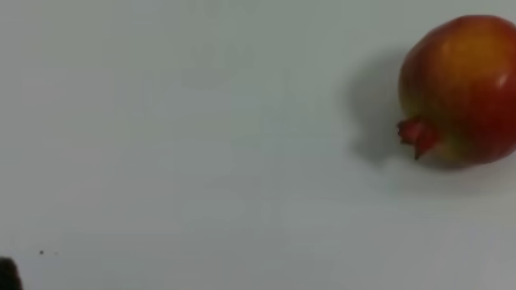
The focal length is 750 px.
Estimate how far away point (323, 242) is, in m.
0.39
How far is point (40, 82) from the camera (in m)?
0.45
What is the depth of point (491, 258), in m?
0.38
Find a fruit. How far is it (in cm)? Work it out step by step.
Location: (474, 82)
Edge pixels: (474, 16), (474, 163)
Size in the image = 163 - 16 = 147 px
Physical size ~ 7.6 cm
Distance from the camera = focal length * physical size / size in the image = 750 * 7.6 / 147 = 38.8 cm
